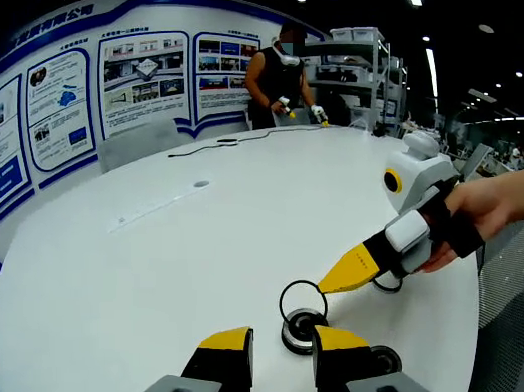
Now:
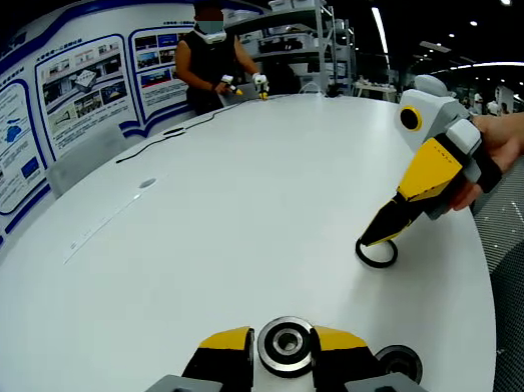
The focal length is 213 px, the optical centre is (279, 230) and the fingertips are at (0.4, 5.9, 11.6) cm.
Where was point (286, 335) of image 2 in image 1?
[305, 320]
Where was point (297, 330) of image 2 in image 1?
[314, 318]
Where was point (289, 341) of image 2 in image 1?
[308, 325]
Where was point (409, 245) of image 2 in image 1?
[413, 279]
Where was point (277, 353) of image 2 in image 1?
[297, 332]
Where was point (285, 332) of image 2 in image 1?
[305, 318]
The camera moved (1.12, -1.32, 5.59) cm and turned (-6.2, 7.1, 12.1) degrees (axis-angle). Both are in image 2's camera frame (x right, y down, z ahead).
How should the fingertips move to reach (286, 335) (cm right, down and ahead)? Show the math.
In image 1: (305, 320)
Lens distortion: small
With the camera's turn undone = (305, 320) rotated by (6.2, -7.1, -12.1) degrees = (293, 289)
Parallax in y = 289 - 335 = -46 px
Pixels from centre = 289 - 230 = 59 px
Depth = (focal length · move down - pixels from centre · move ahead) / parallax = (213 · (-1.32) - 59 · 5.59) / (-46) = (-281.16 - 329.81) / (-46) = -610.97 / (-46) = 13.3 cm
Right of the camera ≈ 0.4 cm
Down from the camera ≈ 7.2 cm
From the fingertips = (right, down, depth) - fingertips = (0.4, 7.2, 13.3) - (0.4, 5.9, 11.6) = (0.0, 1.3, 1.7) cm
Between the fingers? no
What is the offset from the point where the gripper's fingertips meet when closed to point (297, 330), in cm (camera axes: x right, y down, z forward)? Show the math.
In image 1: (314, 318)
Lens distortion: small
With the camera's turn undone = (314, 318) rotated by (6.2, -7.1, -12.1) degrees = (301, 285)
Parallax in y = 285 - 330 = -45 px
Pixels from centre = 285 - 230 = 55 px
Depth = (focal length · move down - pixels from centre · move ahead) / parallax = (213 · (-1.32) - 55 · 5.59) / (-45) = (-281.16 - 307.45) / (-45) = -588.61 / (-45) = 13.1 cm
Right of the camera ≈ 1.2 cm
Down from the camera ≈ 6.7 cm
From the fingertips = (right, down, depth) - fingertips = (1.2, 6.7, 13.1) - (0.4, 5.9, 11.6) = (0.8, 0.8, 1.5) cm
Between the fingers? no
